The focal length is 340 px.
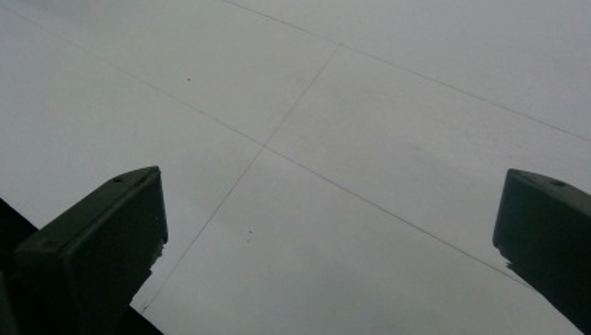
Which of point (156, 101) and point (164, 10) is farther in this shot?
point (164, 10)

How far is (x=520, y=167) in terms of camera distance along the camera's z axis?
0.597 ft

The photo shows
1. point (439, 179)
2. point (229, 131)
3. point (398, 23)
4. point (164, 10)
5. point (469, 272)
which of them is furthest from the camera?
point (164, 10)

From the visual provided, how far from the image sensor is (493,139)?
0.624ft

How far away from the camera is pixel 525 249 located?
0.081 m

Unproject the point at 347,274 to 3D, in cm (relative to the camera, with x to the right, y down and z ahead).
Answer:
(2.6, 5.3, 16.7)

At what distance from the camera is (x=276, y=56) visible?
0.231m

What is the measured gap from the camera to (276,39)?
0.782ft

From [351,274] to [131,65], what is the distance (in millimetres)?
206

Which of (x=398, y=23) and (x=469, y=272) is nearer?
(x=469, y=272)

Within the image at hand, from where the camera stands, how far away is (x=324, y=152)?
7.76 inches

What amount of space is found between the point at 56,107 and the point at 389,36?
0.235 metres

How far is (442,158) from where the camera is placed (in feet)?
0.618

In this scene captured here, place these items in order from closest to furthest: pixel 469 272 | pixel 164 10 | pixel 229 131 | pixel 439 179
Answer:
pixel 469 272 < pixel 439 179 < pixel 229 131 < pixel 164 10

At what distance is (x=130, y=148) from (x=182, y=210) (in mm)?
57

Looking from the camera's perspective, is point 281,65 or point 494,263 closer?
point 494,263

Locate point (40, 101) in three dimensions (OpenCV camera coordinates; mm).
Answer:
(-178, -46, 233)

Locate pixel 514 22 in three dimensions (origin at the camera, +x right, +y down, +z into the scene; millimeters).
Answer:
(150, -99, 225)

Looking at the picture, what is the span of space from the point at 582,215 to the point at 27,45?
345mm

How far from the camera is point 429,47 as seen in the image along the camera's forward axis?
0.223 m

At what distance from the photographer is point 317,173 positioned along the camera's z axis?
0.192 metres

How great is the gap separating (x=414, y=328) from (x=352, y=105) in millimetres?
126

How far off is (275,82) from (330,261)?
0.394 ft
